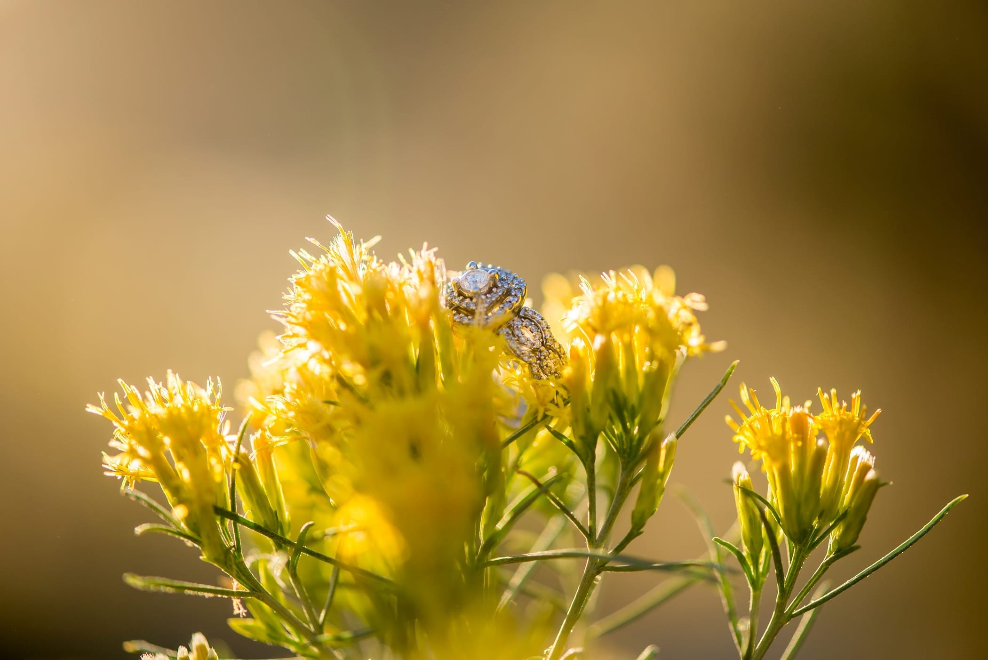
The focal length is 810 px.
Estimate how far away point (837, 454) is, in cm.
10.3
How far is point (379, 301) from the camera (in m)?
0.091
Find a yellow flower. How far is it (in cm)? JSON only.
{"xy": [625, 350], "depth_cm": 10.3}
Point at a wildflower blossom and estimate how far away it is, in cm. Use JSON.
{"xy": [174, 448], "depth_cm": 9.6}
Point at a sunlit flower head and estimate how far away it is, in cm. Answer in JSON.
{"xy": [628, 309], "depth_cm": 10.3}
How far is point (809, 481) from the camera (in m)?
0.101
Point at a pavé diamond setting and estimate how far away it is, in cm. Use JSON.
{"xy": [505, 315], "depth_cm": 9.9}
